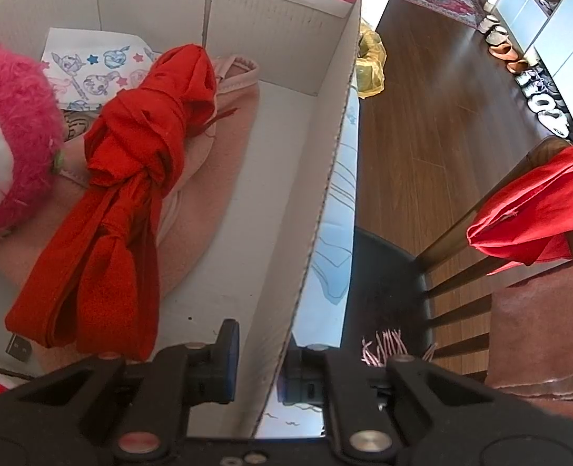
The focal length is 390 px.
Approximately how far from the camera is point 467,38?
6.536 feet

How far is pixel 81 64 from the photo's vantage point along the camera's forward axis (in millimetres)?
233

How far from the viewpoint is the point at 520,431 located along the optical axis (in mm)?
54

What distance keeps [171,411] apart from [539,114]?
2.292 metres

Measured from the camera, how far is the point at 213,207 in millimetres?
239

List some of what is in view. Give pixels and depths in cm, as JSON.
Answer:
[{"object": "printed white cloth", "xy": [91, 62], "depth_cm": 24.0}, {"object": "knotted red cloth", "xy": [128, 193], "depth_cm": 15.1}, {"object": "pink cloth", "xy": [207, 174], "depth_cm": 24.6}]

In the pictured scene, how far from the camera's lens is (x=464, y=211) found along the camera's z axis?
51.68 inches

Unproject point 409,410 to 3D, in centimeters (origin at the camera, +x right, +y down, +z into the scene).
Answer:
(2.6, 3.6, 7.2)

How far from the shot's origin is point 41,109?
132mm

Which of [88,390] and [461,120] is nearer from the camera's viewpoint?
[88,390]

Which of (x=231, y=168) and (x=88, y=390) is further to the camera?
(x=231, y=168)

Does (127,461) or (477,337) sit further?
(477,337)

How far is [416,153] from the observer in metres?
1.382

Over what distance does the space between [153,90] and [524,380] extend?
0.457 meters

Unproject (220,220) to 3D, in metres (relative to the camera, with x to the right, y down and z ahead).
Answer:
(-0.041, -0.008, 0.241)

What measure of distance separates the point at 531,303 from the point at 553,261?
0.078 m

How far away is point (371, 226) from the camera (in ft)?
3.874

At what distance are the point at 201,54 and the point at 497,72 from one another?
7.430 ft
